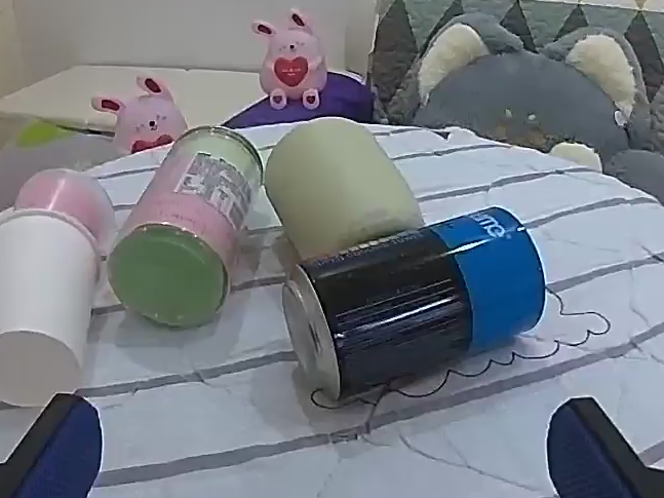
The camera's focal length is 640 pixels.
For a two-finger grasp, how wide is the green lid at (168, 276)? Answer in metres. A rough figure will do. 0.06 m.
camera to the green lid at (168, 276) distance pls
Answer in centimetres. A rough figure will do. 31 cm.
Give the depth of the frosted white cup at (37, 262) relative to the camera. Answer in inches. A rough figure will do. 11 in.
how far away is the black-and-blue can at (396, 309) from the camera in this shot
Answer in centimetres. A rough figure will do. 26 cm.
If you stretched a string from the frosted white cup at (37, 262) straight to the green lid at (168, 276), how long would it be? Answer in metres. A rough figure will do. 0.07 m.
